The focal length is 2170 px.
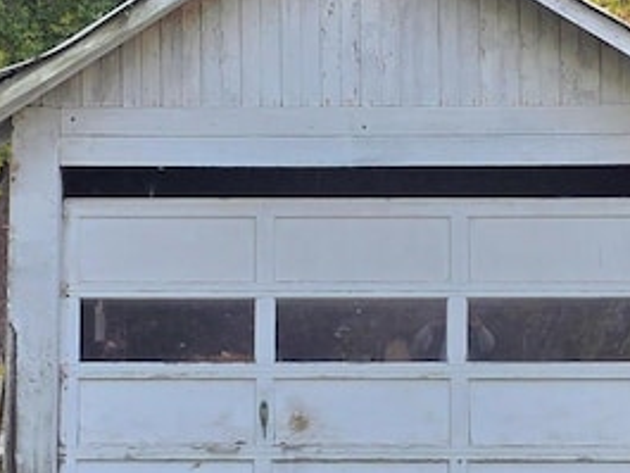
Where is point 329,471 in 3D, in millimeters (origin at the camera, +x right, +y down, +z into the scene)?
(76, 1236, 11494)

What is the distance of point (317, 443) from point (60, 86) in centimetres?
234

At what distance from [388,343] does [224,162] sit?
1.30 m

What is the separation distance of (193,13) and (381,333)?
1985 millimetres

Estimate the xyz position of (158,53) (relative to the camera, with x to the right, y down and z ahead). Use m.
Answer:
(-0.84, -0.98, 11.64)

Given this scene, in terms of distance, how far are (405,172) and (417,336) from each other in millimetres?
873

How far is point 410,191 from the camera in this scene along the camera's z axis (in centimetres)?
1155

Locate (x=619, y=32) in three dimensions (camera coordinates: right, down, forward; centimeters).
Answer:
(157, -105, 1114)

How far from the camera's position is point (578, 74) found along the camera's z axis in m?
11.4

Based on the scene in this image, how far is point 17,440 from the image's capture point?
11.5 metres

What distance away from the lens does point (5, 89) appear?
11.4 meters

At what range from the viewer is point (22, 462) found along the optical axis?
1153 cm

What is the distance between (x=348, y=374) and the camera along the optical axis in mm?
11517

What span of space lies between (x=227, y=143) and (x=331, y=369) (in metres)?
1.32

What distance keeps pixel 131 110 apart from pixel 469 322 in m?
2.12

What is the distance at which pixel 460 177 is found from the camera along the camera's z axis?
11.5 m

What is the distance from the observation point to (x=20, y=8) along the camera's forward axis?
19709 mm

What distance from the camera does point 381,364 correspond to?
11.5 m
